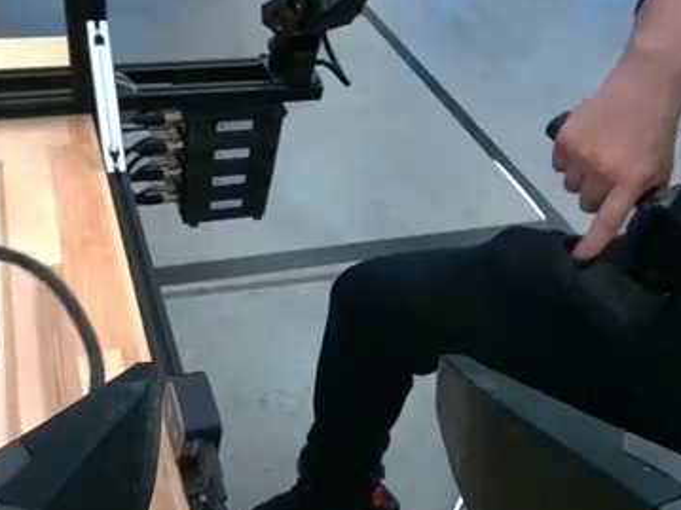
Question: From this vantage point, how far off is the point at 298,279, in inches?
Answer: 67.8 in

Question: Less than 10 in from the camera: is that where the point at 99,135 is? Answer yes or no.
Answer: no

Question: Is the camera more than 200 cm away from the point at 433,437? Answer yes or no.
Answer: no

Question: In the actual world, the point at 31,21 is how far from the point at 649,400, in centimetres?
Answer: 262.4 cm

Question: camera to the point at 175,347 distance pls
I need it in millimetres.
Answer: 464 mm

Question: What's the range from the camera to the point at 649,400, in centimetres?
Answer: 64.2 cm

